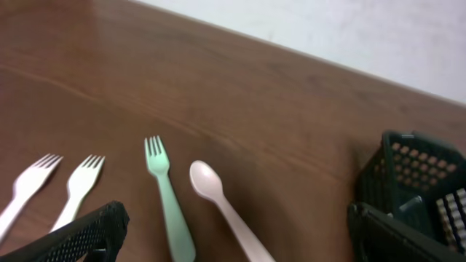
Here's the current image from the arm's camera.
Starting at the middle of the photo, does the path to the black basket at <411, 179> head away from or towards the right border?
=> Towards.
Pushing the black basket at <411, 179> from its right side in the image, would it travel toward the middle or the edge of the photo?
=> The middle.
